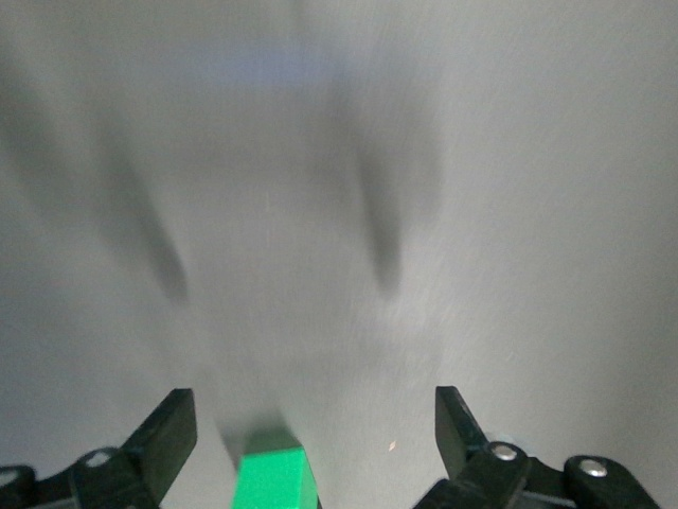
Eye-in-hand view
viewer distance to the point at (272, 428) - 0.21 meters
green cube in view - yes
